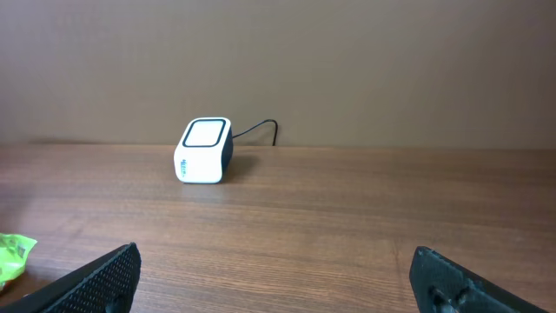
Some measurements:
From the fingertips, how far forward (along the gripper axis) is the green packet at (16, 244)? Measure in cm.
approximately 17.3 centimeters
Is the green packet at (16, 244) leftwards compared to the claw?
yes
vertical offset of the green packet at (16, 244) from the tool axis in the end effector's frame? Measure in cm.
15.3 centimeters down
